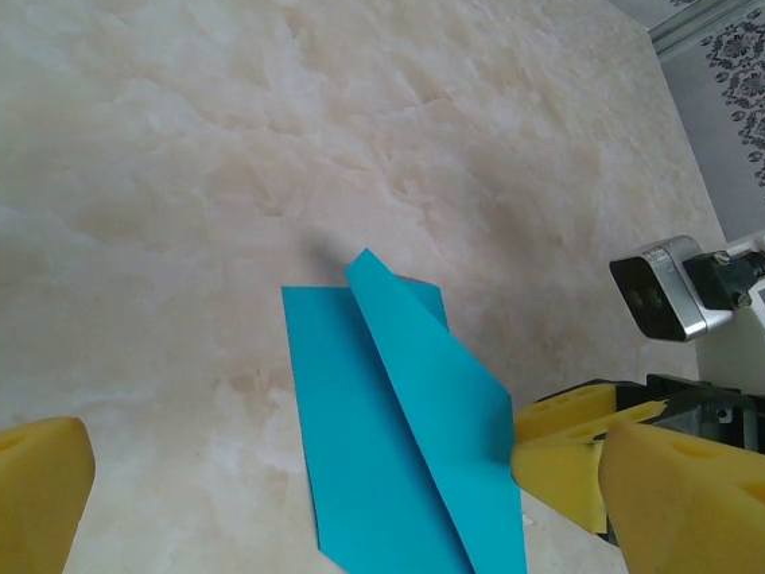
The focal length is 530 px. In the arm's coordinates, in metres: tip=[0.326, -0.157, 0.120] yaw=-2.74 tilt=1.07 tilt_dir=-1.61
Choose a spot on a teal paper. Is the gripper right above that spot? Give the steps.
Teal paper: at (455, 408)
Going straight down, the gripper lands at: (140, 477)
Error right in the image ≈ 0.121 m
Error up in the image ≈ 0.031 m
Image right, in the arm's axes = (cos(yaw), sin(yaw)) = (cos(-2.74), sin(-2.74)) = (-0.920, -0.391)
Image up, in the arm's axes = (-sin(yaw), cos(yaw)) = (0.391, -0.920)
Move = error right × image right + error up × image up = 0.121 × (-0.920, -0.391) + 0.031 × (0.391, -0.920) = (-0.099, -0.076) m
Goal = tip + move = (0.326, -0.157) + (-0.099, -0.076) = (0.227, -0.233) m
Length of the move = √((-0.099)² + (-0.076)²) = 0.125 m
Lined up (within 0.02 m)? 0.125 ≥ 0.02, so no
